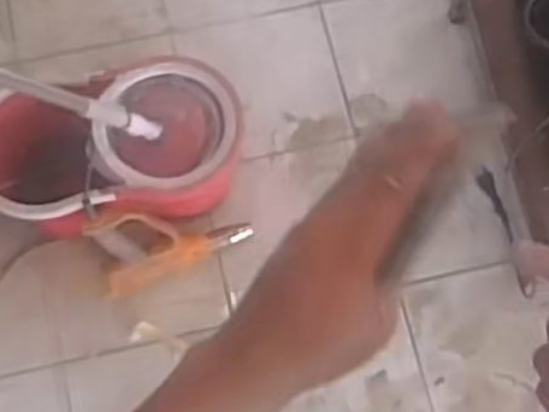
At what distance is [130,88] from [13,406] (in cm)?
59.1

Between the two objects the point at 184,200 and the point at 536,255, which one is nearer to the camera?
the point at 536,255

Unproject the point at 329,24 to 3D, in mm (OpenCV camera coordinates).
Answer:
(109, -356, 1758)

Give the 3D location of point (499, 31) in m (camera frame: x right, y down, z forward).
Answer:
(0.407, -0.315, 1.601)

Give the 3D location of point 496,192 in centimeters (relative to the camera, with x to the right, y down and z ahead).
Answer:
(39.1, -2.4, 154.9)

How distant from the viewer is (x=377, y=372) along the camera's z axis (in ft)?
5.010

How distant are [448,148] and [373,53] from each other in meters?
1.309

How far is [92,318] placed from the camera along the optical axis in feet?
5.291

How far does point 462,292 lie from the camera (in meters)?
1.548

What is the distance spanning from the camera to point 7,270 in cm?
156.1

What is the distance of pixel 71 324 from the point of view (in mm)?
1602

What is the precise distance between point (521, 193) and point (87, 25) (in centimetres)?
88.8

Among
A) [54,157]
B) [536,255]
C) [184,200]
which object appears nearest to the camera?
[536,255]

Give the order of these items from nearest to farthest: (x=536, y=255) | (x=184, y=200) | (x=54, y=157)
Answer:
(x=536, y=255) → (x=184, y=200) → (x=54, y=157)

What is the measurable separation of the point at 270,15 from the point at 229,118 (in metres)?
0.395

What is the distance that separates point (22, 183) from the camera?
5.296ft

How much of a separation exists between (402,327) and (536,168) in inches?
14.14

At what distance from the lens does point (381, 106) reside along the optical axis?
1.628 m

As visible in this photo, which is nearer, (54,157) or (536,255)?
(536,255)

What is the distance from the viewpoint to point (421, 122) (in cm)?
45.4

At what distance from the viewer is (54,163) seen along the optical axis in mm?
1623

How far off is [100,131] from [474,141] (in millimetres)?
650

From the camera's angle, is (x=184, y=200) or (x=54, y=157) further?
(x=54, y=157)
